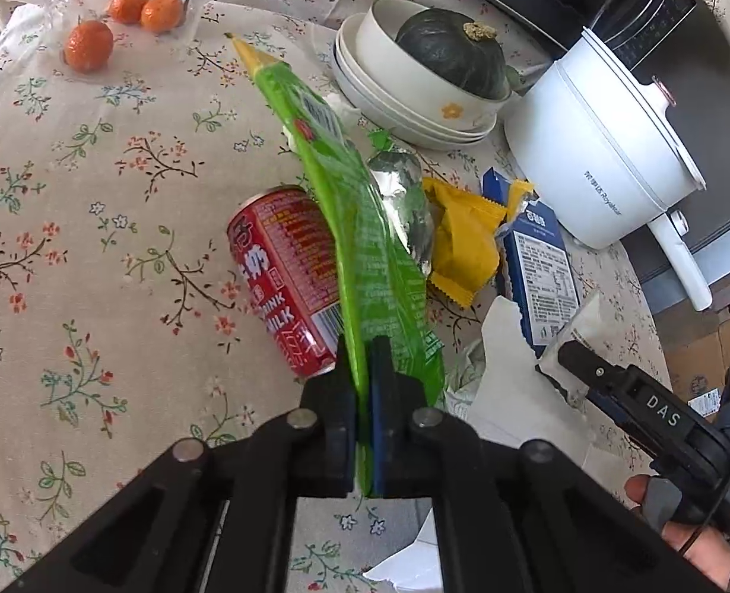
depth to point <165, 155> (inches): 7.5
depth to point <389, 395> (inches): 3.5
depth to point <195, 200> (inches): 7.5
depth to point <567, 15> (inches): 12.5
